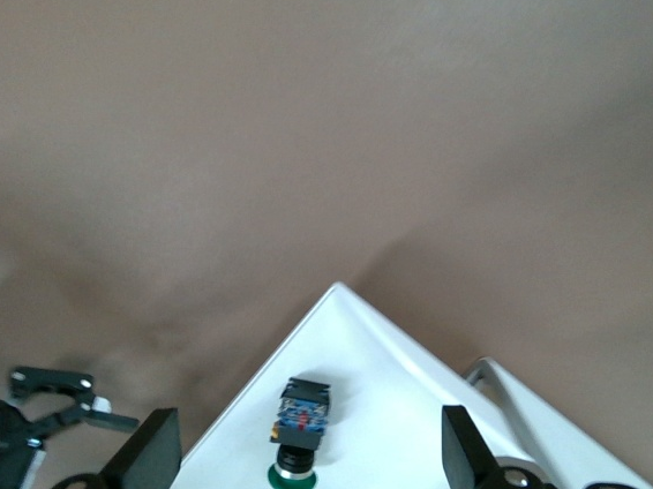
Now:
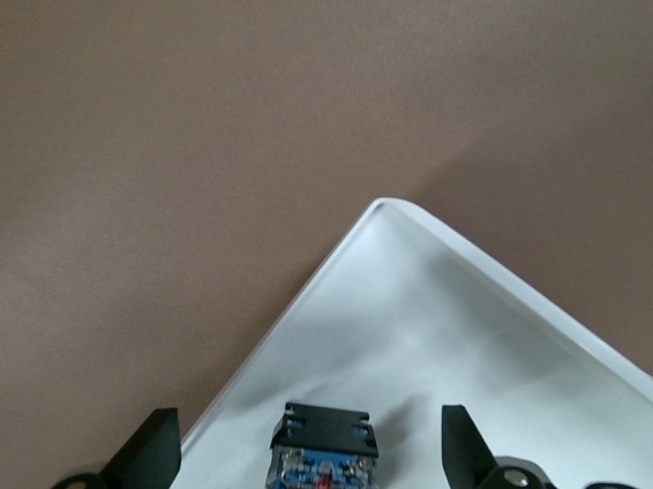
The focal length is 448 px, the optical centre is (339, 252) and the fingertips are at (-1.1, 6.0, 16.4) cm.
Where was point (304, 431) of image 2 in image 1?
[296, 391]
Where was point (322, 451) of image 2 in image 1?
[303, 400]
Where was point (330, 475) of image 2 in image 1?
[306, 411]
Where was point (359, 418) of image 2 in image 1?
[324, 387]
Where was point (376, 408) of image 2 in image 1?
[333, 382]
